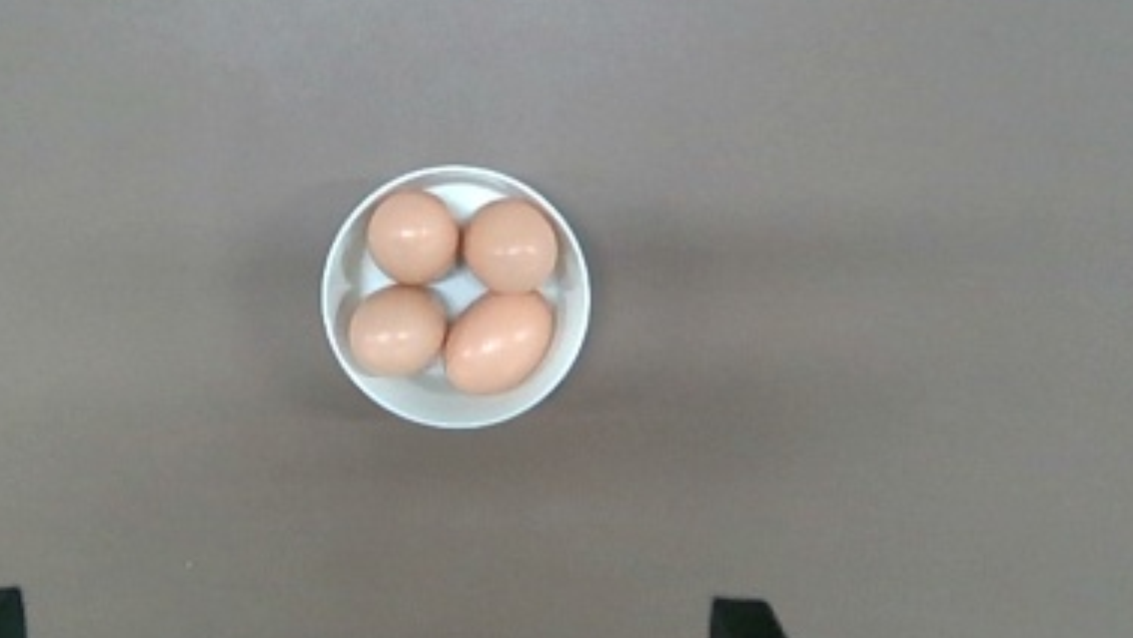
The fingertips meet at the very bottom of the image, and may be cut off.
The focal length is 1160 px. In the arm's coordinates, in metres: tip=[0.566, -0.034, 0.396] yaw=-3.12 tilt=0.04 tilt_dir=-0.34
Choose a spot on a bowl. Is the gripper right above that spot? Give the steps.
Bowl: at (424, 396)
Going straight down, the gripper lands at: (451, 253)
Error right in the picture ≈ -0.013 m
Error up in the picture ≈ -0.067 m
Picture right, in the arm's axes = (cos(yaw), sin(yaw)) = (cos(-3.12), sin(-3.12)) = (-1.000, -0.022)
Picture up, in the arm's axes = (-sin(yaw), cos(yaw)) = (0.022, -1.000)
Move = error right * picture right + error up * picture up = -0.013 * (-1.000, -0.022) + (-0.067) * (0.022, -1.000) = (0.012, 0.067) m
Target = tip + move = (0.566, -0.034) + (0.012, 0.067) = (0.578, 0.033) m
Length of the move = sqrt(0.012^2 + 0.067^2) = 0.068 m
Lined up (within 0.02 m)? 0.068 >= 0.02, so no
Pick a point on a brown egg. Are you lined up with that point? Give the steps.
Brown egg: at (496, 342)
Going straight down, the gripper lands at: (451, 253)
Error right in the picture ≈ 0.019 m
Error up in the picture ≈ -0.040 m
Picture right, in the arm's axes = (cos(yaw), sin(yaw)) = (cos(-3.12), sin(-3.12)) = (-1.000, -0.022)
Picture up, in the arm's axes = (-sin(yaw), cos(yaw)) = (0.022, -1.000)
Move = error right * picture right + error up * picture up = 0.019 * (-1.000, -0.022) + (-0.040) * (0.022, -1.000) = (-0.020, 0.040) m
Target = tip + move = (0.566, -0.034) + (-0.020, 0.040) = (0.546, 0.006) m
Length of the move = sqrt((-0.020)^2 + 0.040^2) = 0.045 m
Lined up (within 0.02 m)? 0.045 >= 0.02, so no
